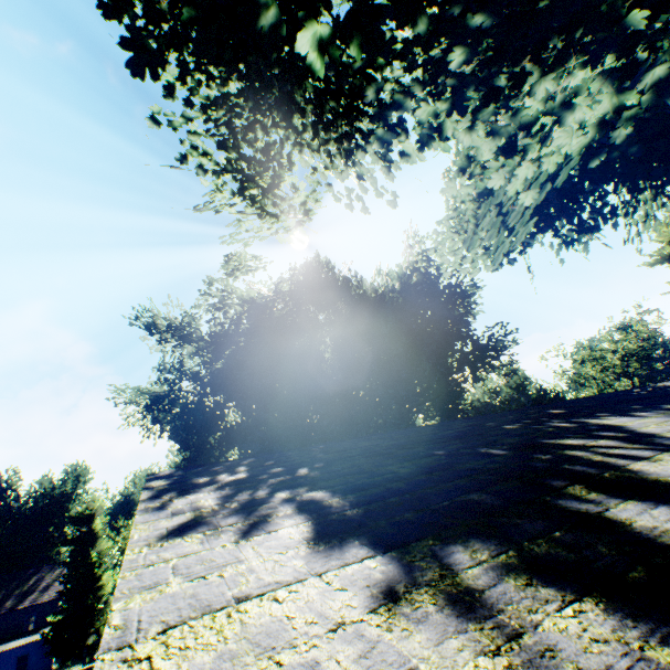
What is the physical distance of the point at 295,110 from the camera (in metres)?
9.52

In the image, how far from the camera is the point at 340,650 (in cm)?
99

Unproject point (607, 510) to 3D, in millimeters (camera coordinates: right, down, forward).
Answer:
(1345, 869, 1766)

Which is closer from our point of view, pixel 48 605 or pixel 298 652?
pixel 298 652

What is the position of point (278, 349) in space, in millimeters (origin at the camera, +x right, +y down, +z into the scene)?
(-3518, 915, 21855)

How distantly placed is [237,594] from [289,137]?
978 cm

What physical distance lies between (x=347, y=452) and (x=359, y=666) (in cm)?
447

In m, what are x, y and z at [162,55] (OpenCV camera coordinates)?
(-2.45, -3.95, 4.97)

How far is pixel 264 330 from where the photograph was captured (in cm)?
2211

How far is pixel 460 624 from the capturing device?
1.04m

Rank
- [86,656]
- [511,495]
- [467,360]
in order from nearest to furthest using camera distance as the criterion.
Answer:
1. [511,495]
2. [467,360]
3. [86,656]

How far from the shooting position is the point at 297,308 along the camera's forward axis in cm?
2293

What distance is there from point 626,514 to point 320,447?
202 inches

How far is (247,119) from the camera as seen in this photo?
860cm

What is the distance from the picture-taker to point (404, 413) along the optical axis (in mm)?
25064

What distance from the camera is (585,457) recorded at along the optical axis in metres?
2.96

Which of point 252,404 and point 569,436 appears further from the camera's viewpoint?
point 252,404

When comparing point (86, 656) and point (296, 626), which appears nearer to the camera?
point (296, 626)

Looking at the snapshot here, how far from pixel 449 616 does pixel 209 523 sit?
6.11 feet

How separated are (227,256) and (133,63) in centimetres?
2155

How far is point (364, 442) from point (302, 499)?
12.3ft

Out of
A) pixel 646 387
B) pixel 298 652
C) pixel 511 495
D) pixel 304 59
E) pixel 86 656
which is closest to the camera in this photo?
pixel 298 652

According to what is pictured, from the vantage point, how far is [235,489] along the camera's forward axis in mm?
3515
